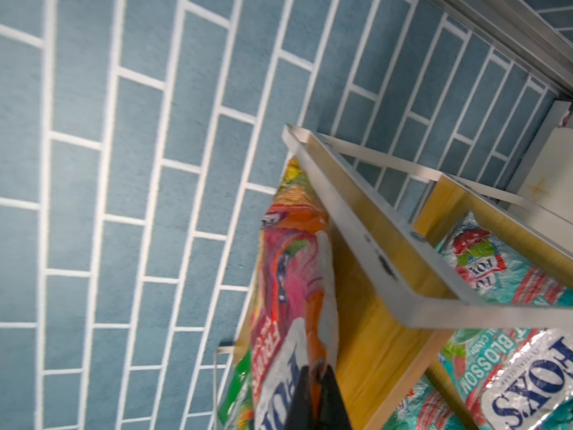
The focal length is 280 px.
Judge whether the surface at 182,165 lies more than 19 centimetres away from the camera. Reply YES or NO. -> YES
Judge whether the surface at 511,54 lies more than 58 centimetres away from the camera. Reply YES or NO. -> NO
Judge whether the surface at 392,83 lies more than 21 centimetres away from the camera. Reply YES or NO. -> YES
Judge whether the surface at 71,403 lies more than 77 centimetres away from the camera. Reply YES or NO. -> NO
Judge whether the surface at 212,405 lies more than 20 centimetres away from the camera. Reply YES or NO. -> YES
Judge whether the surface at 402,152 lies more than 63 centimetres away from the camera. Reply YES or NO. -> NO
